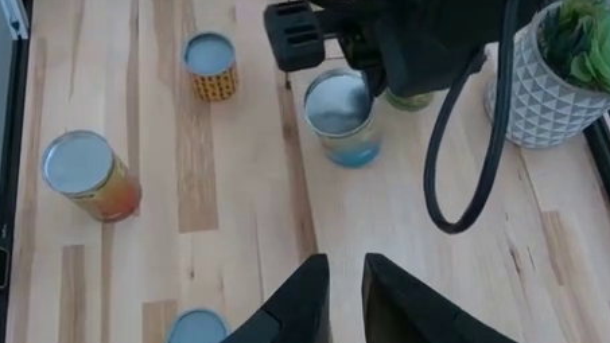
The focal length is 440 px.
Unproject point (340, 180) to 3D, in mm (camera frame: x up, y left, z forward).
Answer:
(-11, -40, 500)

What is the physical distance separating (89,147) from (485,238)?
0.453 meters

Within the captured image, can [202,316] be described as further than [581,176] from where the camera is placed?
No

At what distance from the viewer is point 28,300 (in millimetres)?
472

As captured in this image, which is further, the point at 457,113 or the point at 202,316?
the point at 457,113

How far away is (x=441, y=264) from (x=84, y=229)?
412 millimetres

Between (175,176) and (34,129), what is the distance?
0.631ft

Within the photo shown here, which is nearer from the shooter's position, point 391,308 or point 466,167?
point 391,308

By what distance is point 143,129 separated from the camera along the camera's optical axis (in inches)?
22.07

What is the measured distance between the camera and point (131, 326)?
46.7 cm

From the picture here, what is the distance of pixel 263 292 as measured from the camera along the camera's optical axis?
48.8 centimetres

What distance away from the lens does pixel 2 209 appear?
507mm

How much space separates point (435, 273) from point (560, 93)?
237mm

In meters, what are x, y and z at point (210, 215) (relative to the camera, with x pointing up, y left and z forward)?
(-0.053, 0.112, 0.521)

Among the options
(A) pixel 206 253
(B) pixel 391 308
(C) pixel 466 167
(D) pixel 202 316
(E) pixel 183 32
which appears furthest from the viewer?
(E) pixel 183 32

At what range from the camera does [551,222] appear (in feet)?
1.767

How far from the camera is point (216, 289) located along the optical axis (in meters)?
0.487

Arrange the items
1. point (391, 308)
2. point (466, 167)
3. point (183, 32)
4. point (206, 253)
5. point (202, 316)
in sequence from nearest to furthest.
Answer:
point (391, 308) → point (202, 316) → point (206, 253) → point (466, 167) → point (183, 32)

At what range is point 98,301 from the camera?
475 mm

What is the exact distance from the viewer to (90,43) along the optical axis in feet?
1.995

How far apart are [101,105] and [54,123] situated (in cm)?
6.1

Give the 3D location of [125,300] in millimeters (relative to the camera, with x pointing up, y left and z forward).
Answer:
(-144, 199, 478)

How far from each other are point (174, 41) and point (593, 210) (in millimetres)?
594
